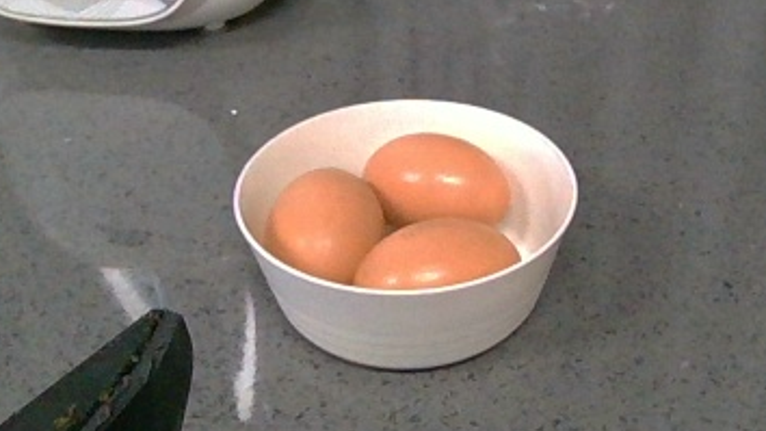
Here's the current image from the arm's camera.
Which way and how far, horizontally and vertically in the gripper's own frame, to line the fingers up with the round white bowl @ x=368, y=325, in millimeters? It's 35 mm to the left and 115 mm down in the gripper's frame.
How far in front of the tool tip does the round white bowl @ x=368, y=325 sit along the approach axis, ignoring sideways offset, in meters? Approx. 0.128 m.
